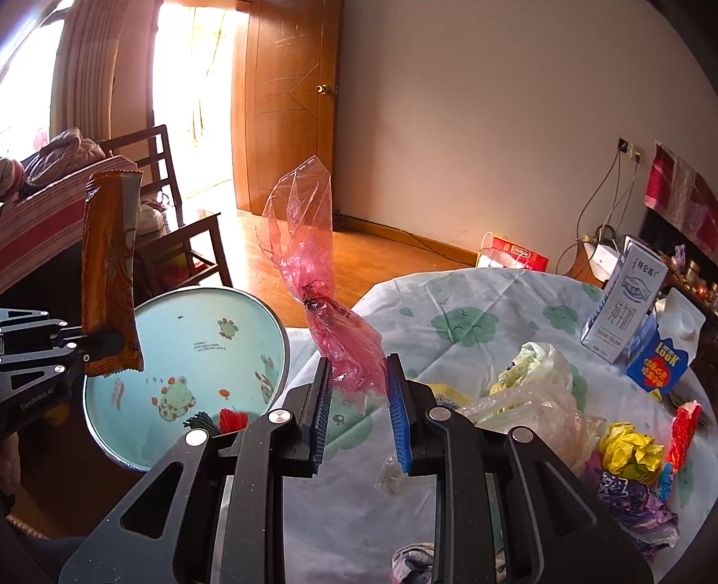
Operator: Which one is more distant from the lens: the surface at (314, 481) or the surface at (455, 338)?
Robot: surface at (455, 338)
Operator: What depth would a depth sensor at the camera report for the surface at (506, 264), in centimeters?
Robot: 118.5
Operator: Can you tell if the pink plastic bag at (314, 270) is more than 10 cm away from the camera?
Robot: yes
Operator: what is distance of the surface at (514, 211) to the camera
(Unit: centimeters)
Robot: 135.0
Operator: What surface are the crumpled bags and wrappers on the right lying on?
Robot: They are lying on a table covered with a pale cloth with a green pattern.
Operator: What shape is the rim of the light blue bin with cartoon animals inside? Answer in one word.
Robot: Round
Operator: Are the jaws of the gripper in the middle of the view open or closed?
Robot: Partly open
